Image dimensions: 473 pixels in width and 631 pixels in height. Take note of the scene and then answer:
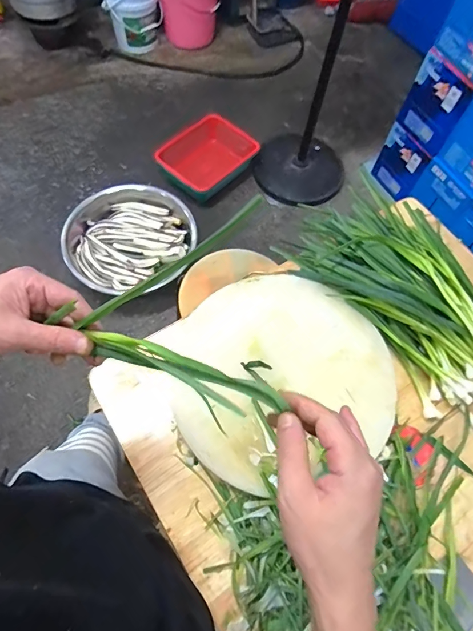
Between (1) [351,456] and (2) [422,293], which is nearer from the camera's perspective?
(1) [351,456]

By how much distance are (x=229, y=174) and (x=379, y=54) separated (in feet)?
3.50

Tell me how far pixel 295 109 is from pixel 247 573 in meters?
2.04

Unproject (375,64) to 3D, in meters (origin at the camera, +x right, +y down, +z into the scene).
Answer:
(0.680, -1.224, 1.983)

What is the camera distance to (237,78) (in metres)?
1.99

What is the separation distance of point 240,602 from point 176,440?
23.9 centimetres

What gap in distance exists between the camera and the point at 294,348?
2.238 ft

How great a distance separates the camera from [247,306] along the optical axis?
701 millimetres

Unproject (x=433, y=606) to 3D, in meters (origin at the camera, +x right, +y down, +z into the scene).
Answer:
(0.274, 0.403, 0.562)

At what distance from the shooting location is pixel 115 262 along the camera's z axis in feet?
4.99

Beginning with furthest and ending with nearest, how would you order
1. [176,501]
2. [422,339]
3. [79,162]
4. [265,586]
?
[79,162], [422,339], [176,501], [265,586]

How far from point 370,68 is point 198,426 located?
2013mm

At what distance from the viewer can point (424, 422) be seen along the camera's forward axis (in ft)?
2.22

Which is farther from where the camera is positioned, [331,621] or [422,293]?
[422,293]

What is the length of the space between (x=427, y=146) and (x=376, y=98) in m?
0.51

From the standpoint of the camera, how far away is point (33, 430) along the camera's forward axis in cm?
134.6

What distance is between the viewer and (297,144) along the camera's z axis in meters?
1.81

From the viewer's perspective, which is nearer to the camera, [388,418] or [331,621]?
[331,621]

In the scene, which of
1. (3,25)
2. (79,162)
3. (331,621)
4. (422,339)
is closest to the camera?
(331,621)

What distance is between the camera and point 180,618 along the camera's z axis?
1.291 feet

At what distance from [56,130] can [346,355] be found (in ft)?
5.96

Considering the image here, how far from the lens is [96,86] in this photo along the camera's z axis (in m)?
1.97

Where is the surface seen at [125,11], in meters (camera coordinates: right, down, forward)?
(-0.532, -1.455, 1.945)
